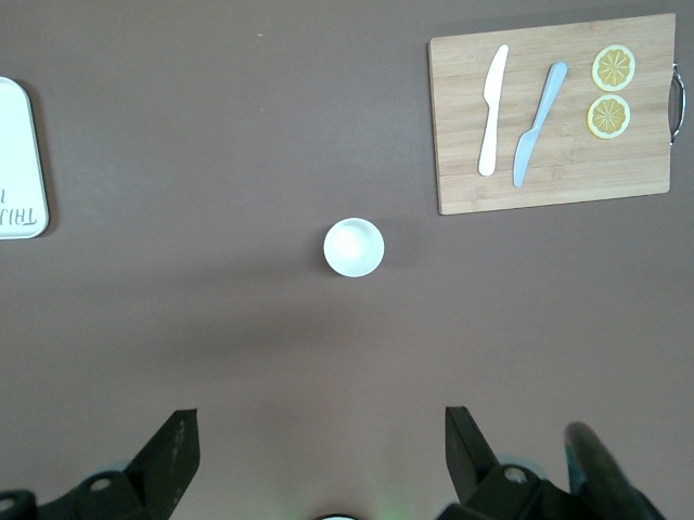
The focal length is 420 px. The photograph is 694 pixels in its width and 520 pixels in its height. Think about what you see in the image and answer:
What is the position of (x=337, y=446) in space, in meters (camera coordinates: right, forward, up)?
(-0.019, 0.664, -0.294)

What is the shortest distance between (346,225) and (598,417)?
50.7 centimetres

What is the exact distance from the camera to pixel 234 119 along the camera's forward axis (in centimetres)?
58.2

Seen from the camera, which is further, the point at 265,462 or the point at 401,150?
the point at 265,462

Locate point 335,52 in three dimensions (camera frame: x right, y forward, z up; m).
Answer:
(-0.019, 0.569, 0.285)

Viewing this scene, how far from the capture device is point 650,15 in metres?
0.56

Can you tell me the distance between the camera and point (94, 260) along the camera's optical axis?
24.13 inches

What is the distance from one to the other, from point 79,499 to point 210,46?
1.959 feet

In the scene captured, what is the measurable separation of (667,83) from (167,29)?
0.69 m

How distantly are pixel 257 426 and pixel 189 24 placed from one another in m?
0.59

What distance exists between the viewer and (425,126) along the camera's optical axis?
586 mm

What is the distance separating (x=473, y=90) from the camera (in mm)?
567

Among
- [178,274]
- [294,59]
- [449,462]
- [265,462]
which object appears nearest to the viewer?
[449,462]

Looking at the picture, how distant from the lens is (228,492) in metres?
0.68

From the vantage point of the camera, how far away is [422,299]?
627 mm

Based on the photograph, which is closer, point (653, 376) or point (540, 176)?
point (540, 176)

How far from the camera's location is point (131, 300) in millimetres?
623

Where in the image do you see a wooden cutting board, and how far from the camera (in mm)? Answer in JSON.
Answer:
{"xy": [467, 163], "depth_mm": 583}
